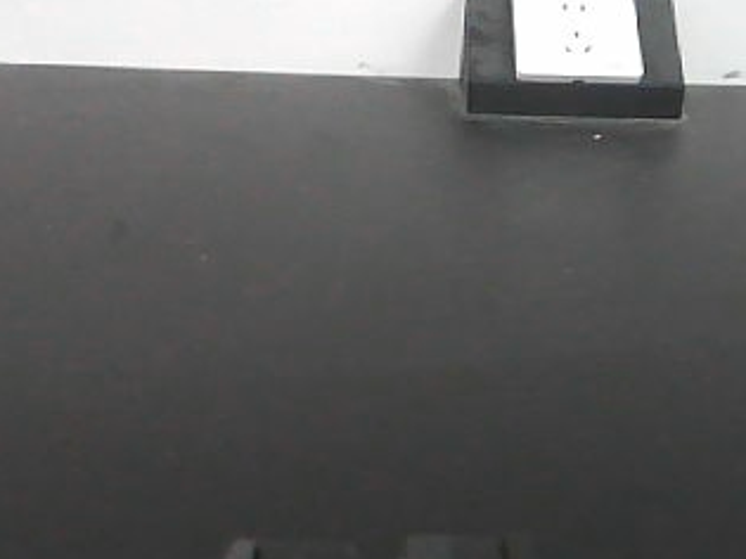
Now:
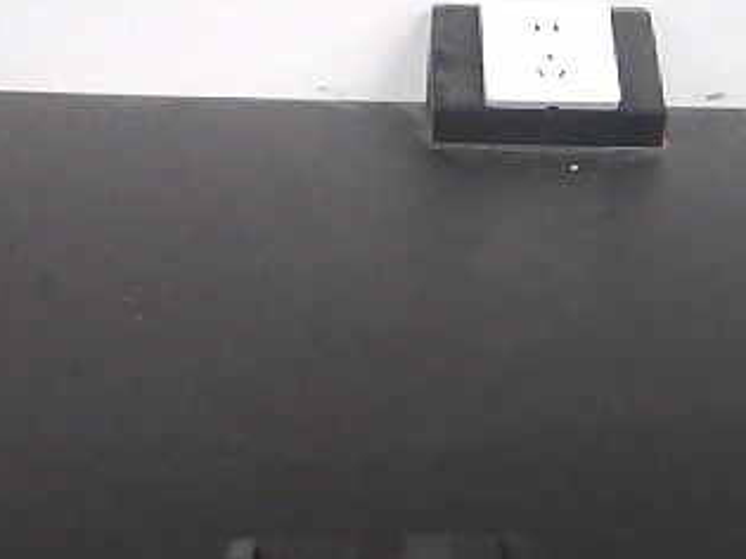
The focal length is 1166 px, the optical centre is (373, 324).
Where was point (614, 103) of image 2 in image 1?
[636, 77]
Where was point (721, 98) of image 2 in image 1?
[737, 76]
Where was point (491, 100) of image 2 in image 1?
[521, 75]
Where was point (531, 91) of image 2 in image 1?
[559, 66]
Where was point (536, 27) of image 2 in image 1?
[564, 6]
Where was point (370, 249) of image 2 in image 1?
[410, 207]
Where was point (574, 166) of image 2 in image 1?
[597, 136]
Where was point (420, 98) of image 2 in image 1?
[454, 73]
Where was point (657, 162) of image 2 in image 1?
[676, 133]
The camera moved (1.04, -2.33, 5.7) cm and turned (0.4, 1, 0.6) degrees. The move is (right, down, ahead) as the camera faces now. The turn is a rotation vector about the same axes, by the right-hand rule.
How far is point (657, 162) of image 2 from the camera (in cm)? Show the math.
In image 1: (676, 133)
Lens distortion: small
Corrected for the turn = (676, 133) rotated by (-0.4, -1, -0.6) degrees = (652, 139)
Parallax in y = 139 - 162 = -23 px
Pixels from centre = 139 - 324 = -185 px
Depth = (focal length * move down - pixels from centre * move ahead) / parallax = (1166 * (-2.33) - (-185) * 5.7) / (-23) = (-2716.78 - (-1054.5)) / (-23) = -1662.28 / (-23) = 72.3 cm
